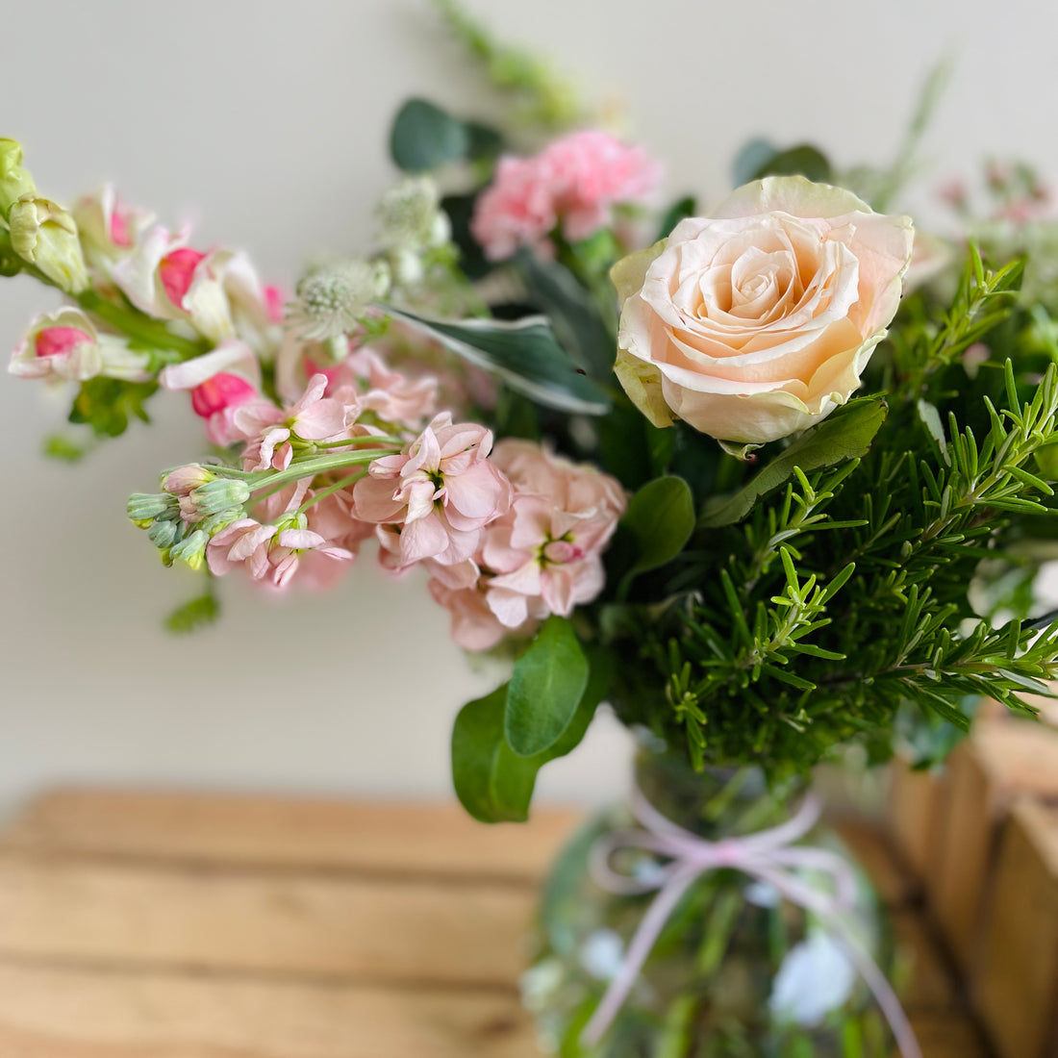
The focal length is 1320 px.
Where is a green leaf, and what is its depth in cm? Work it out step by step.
Location: (516, 358)
Edge pixels: (385, 305), (607, 400)
Apparent span = sqrt((607 - 385)^2 + (400 - 305)^2) = 241 px
True span ≈ 7.4 cm
Depth = focal length * true span / apparent span = 1320 * 7.4 / 241 = 40.5 cm
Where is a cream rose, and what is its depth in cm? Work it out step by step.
Location: (759, 310)
Edge pixels: (625, 390), (907, 217)
Apparent span = sqrt((907 - 625)^2 + (390 - 217)^2) = 331 px
True span ≈ 8.2 cm
Depth = focal length * true span / apparent span = 1320 * 8.2 / 331 = 32.7 cm
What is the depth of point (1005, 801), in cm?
54.9
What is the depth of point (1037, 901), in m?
0.51
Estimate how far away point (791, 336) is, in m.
0.32
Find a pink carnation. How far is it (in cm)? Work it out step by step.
Location: (560, 190)
Edge pixels: (471, 229), (648, 157)
Apparent span = sqrt((648 - 471)^2 + (229 - 157)^2) = 191 px
True span ≈ 6.7 cm
Depth = focal length * true span / apparent span = 1320 * 6.7 / 191 = 46.3 cm
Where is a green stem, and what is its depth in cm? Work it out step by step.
Location: (302, 467)
Edge pixels: (213, 472), (397, 451)
Apparent span = sqrt((397 - 213)^2 + (472 - 451)^2) = 185 px
True span ≈ 4.6 cm
Depth = focal length * true span / apparent span = 1320 * 4.6 / 185 = 32.8 cm
